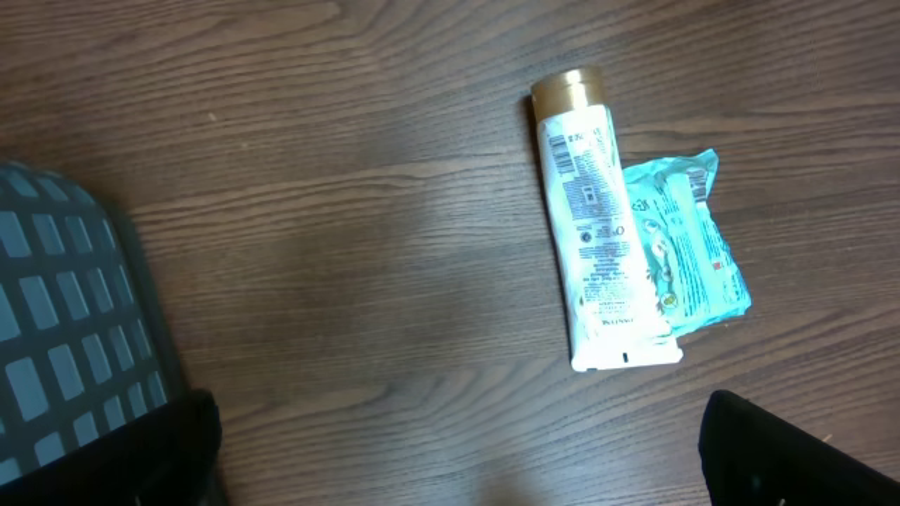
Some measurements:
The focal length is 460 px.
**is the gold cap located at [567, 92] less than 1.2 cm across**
No.

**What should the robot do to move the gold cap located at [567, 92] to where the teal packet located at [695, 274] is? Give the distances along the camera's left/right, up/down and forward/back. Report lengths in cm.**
Right: 9.6 cm, down: 11.9 cm and forward: 2.5 cm.

